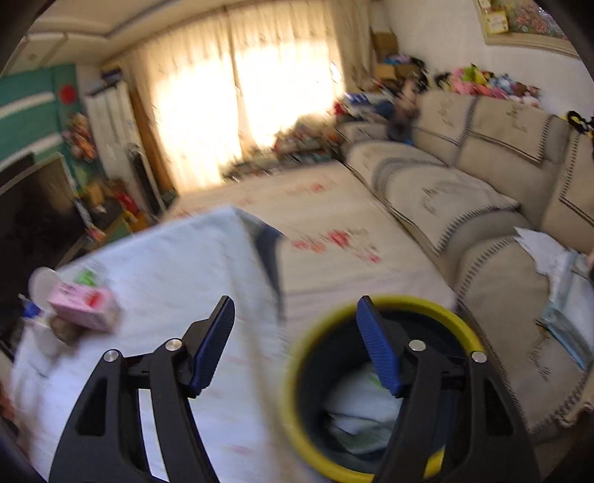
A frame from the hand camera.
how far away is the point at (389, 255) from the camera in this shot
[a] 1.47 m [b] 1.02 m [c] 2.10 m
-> [b] 1.02 m
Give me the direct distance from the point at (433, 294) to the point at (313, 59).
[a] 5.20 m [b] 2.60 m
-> [b] 2.60 m
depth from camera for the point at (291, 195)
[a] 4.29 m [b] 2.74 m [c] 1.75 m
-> [c] 1.75 m
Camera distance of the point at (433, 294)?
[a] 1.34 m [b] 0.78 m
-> [b] 0.78 m
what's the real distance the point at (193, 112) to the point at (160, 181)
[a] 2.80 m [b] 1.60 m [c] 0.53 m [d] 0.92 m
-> [d] 0.92 m
